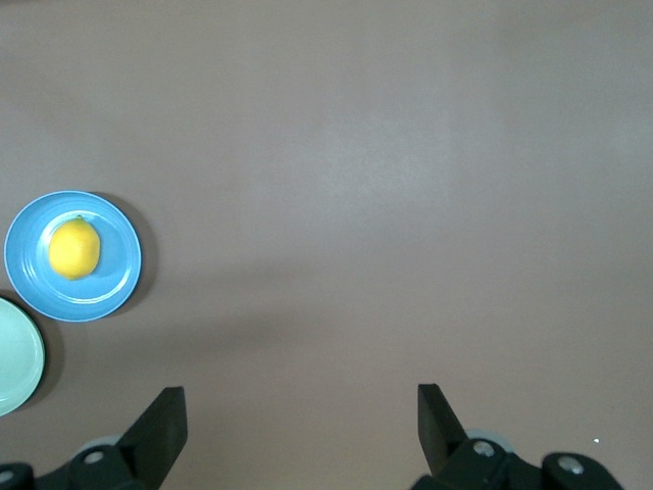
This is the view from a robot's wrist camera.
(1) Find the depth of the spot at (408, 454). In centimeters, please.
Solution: 66.3 centimeters
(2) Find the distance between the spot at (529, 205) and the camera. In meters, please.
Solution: 0.634 meters
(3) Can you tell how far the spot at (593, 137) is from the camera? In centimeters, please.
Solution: 62.8 centimeters
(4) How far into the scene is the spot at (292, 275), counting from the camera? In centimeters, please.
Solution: 62.7 centimeters
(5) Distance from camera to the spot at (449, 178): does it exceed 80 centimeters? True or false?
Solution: false
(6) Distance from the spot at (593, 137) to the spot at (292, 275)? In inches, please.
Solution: 20.9 inches
